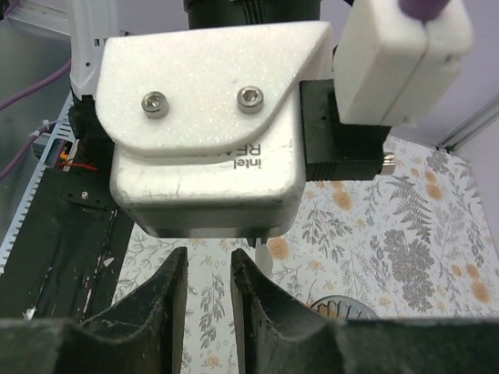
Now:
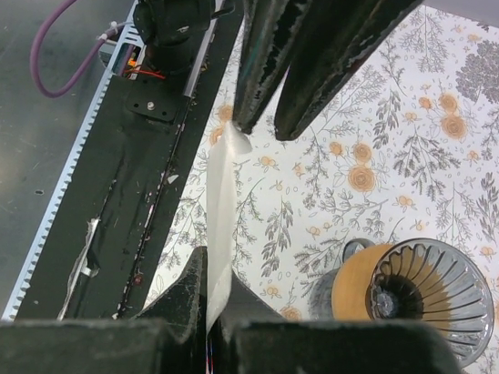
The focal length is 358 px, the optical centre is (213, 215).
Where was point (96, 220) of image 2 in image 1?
[32, 310]
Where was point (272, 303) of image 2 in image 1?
[214, 373]
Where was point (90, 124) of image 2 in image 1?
[23, 214]
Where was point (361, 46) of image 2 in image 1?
moved
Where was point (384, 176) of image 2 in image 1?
[296, 244]
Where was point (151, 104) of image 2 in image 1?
[85, 193]
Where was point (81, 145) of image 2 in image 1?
[14, 235]
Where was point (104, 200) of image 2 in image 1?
[40, 289]
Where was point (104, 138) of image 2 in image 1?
[38, 227]
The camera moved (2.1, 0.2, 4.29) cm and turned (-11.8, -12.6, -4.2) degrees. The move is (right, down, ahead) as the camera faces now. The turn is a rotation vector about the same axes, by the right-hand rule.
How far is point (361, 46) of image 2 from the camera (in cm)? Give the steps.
Same point in image 1: it moved, so can't triangulate
Depth ≈ 7.7 cm
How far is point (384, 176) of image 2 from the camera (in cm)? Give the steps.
Same point in image 1: (296, 244)
Lens distortion: small
Corrected for the turn = (296, 244) rotated by (11.8, 12.6, 4.2) degrees = (386, 179)
Disparity in y = 179 − 176 = 3 px, too small to triangulate
Depth ≈ 50.6 cm
